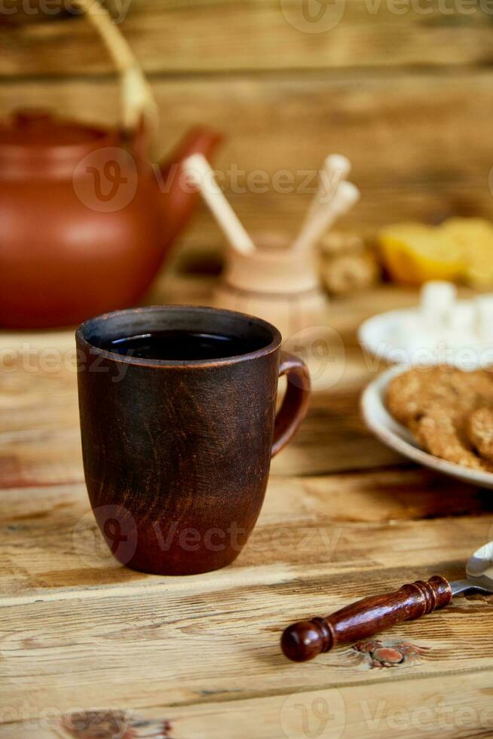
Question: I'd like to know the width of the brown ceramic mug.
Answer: approximately 80 mm

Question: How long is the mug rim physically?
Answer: approximately 83 mm

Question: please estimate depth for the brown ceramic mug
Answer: approximately 527 mm

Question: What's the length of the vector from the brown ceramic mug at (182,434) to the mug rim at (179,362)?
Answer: approximately 29 mm

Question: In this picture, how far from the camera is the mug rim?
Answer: approximately 521 mm

